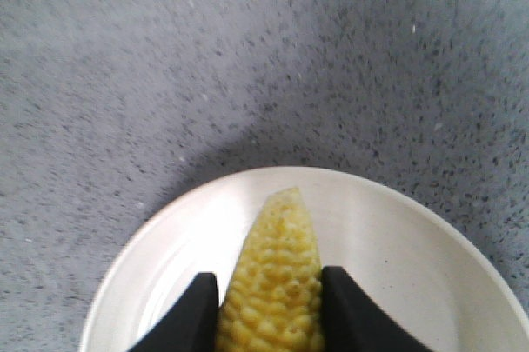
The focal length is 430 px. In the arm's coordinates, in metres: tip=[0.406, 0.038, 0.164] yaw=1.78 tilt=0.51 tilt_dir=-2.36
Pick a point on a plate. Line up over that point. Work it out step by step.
Plate: at (420, 269)
Going straight down, the gripper lands at: (271, 296)
Error right in the image ≈ 0.043 m
Error up in the image ≈ 0.001 m
Image right, in the arm's axes = (cos(yaw), sin(yaw)) = (cos(1.78), sin(1.78)) = (-0.208, 0.978)
Image up, in the arm's axes = (-sin(yaw), cos(yaw)) = (-0.978, -0.208)
Move = error right × image right + error up × image up = 0.043 × (-0.208, 0.978) + 0.001 × (-0.978, -0.208) = (-0.010, 0.042) m
New position = tip + move = (0.406, 0.038) + (-0.010, 0.042) = (0.396, 0.080) m
Distance to move = √((-0.010)² + 0.042²) = 0.043 m
Lined up to begin with (within 0.02 m)? 0.043 ≥ 0.02, so no
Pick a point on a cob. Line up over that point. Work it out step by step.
Cob: at (270, 348)
Going straight down, the gripper lands at: (271, 296)
Error right in the image ≈ 0.006 m
Error up in the image ≈ -0.007 m
Image right, in the arm's axes = (cos(yaw), sin(yaw)) = (cos(1.78), sin(1.78)) = (-0.208, 0.978)
Image up, in the arm's axes = (-sin(yaw), cos(yaw)) = (-0.978, -0.208)
Move = error right × image right + error up × image up = 0.006 × (-0.208, 0.978) + (-0.007) × (-0.978, -0.208) = (0.006, 0.007) m
New position = tip + move = (0.406, 0.038) + (0.006, 0.007) = (0.412, 0.045) m
Distance to move = √(0.006² + 0.007²) = 0.009 m
Lined up to begin with (within 0.02 m)? 0.009 < 0.02, so yes
